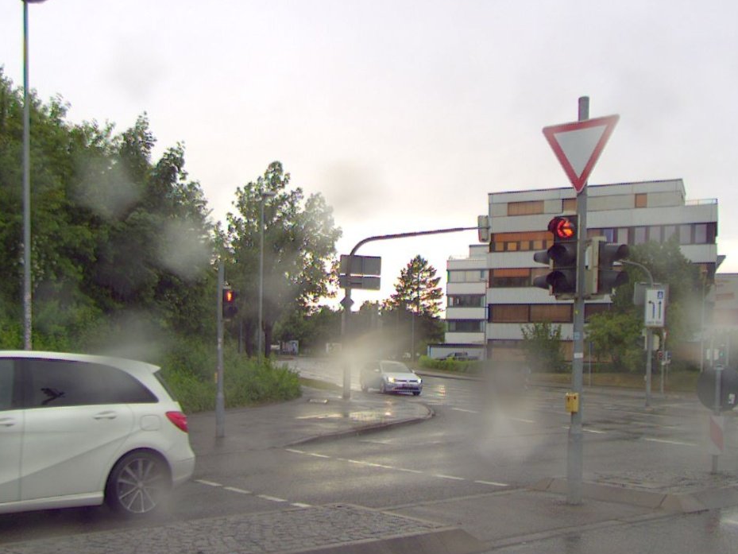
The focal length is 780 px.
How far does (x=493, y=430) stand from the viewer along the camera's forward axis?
17246 mm

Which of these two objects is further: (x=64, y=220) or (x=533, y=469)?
(x=64, y=220)

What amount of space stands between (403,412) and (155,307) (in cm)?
932

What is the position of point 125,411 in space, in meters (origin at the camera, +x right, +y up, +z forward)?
(-2.30, -1.21, 7.09)

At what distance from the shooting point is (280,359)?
2486 cm

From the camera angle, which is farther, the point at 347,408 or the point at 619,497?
the point at 347,408

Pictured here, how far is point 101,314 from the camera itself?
21.6 m

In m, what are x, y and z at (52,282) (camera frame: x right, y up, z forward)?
(-8.33, -0.12, 19.86)

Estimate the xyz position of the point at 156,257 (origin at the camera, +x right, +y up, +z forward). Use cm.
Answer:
(-657, 60, 2384)

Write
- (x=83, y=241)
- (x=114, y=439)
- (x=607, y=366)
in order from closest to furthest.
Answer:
(x=114, y=439) < (x=83, y=241) < (x=607, y=366)

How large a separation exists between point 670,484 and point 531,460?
10.6 ft

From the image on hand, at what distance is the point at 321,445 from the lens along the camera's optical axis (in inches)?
511

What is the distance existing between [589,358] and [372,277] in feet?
139

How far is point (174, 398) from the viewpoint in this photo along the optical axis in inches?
299

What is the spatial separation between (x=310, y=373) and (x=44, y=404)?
103 feet

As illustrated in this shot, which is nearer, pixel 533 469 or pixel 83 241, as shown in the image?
pixel 533 469

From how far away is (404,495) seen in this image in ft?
28.0

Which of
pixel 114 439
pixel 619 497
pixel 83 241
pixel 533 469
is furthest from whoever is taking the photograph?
pixel 83 241

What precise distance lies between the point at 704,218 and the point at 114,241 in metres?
58.8

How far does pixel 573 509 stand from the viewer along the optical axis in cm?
800

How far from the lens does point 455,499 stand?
322 inches

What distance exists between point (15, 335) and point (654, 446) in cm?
1334

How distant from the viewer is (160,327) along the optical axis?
76.3ft
